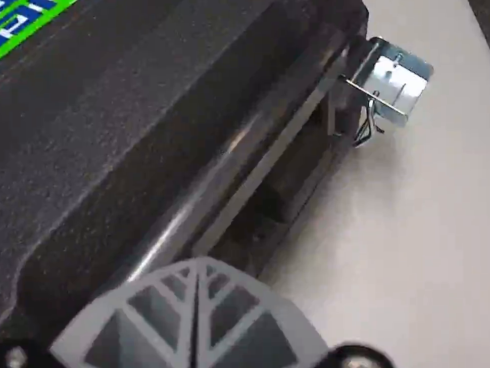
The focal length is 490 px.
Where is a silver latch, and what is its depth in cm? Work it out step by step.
Position in the image: (390, 77)
Endpoints: (369, 110), (403, 49)
Size in the image = √((403 − 369)² + (110 − 49)²) = 70 px
True size ≈ 3.0 cm
Depth = focal length × true size ÷ size in the image = 490 × 3.0 ÷ 70 = 21.0 cm
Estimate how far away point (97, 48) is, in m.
0.166
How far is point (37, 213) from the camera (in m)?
0.119
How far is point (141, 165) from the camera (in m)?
0.130
